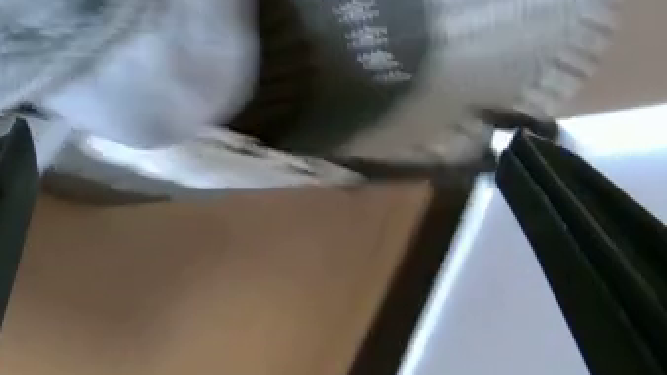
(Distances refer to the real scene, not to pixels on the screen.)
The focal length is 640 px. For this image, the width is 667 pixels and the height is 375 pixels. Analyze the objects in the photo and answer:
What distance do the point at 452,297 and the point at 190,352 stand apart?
1.272 ft

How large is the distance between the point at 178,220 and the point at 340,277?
300 millimetres

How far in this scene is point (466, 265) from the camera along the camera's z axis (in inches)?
38.74

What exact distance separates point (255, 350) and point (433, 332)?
0.837 ft

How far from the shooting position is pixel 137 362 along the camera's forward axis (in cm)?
75.5

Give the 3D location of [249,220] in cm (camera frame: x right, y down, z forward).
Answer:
(-12.1, 4.6, 90.5)

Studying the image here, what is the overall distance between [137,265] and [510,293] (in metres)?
0.496

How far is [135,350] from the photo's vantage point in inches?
29.68

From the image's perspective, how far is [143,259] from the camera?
774 mm

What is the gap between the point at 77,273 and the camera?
0.713 meters

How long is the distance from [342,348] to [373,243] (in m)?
0.175

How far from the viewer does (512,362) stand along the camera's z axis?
32.97 inches

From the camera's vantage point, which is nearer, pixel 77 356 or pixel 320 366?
pixel 77 356

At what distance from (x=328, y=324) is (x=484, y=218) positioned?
0.287 meters

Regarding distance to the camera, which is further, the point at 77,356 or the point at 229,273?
the point at 229,273

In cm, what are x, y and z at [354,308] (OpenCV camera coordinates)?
(2.8, 18.8, 101.5)

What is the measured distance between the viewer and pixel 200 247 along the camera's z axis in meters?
0.837

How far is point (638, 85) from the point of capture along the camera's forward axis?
2.954 ft

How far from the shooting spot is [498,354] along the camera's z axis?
2.807ft

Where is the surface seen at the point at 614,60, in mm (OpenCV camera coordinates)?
(349, -162, 873)

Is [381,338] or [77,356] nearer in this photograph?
[77,356]
